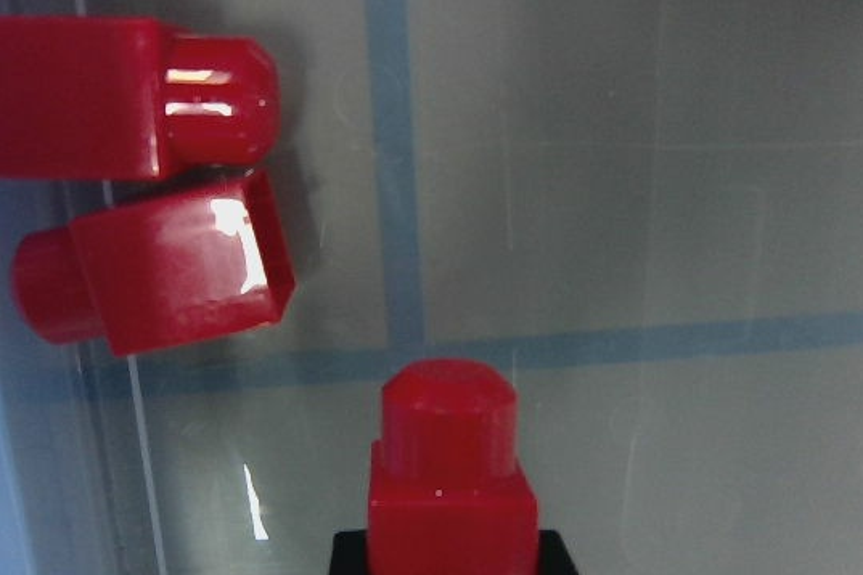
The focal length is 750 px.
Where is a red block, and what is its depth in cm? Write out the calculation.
Pixel: (121, 98)
Endpoints: (120, 20), (120, 179)
Span in the image = 179 − 20 = 159 px
Real span ≈ 3.0 cm
Depth = focal length × real span ÷ span in the image = 750 × 3.0 ÷ 159 = 14.2 cm
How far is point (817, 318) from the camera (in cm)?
20.5
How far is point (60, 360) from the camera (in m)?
0.19
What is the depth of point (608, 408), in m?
0.21
